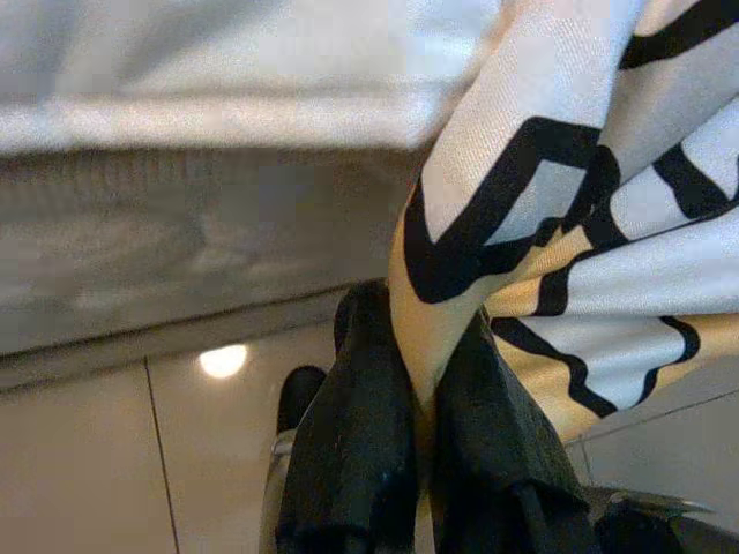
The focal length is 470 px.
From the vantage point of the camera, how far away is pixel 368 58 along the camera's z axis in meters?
0.078

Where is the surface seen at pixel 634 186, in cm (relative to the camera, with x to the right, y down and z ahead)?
(5.3, -1.9, 9.5)

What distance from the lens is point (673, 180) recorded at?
9.3 centimetres

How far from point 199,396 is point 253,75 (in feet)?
1.834

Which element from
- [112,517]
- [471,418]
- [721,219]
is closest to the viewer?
[471,418]

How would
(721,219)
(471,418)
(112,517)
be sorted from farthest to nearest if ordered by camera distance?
(112,517) → (721,219) → (471,418)

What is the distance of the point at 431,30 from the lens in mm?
72

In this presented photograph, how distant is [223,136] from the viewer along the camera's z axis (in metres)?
0.089

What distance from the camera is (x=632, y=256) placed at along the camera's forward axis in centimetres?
10.3

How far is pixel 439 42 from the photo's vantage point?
7.3 centimetres

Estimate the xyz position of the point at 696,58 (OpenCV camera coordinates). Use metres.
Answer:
(0.050, -0.034, 0.073)

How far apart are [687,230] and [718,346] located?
1.42 inches

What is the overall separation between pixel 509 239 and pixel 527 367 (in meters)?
0.058

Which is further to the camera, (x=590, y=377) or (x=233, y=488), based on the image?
(x=233, y=488)

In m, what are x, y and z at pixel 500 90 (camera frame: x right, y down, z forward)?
(0.016, -0.024, 0.060)

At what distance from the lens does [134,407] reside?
1.838 ft

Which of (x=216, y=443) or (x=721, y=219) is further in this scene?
(x=216, y=443)

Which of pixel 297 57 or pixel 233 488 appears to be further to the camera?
pixel 233 488

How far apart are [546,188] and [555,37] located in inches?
0.74

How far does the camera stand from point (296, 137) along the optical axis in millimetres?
86

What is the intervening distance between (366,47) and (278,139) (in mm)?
23

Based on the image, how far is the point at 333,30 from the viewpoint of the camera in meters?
0.076

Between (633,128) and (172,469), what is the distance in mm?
617
